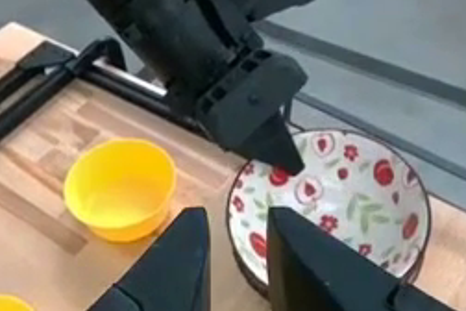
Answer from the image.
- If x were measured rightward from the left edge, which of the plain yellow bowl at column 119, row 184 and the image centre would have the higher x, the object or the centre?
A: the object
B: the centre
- B: the centre
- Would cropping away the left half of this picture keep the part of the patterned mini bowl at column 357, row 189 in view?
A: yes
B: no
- A: yes
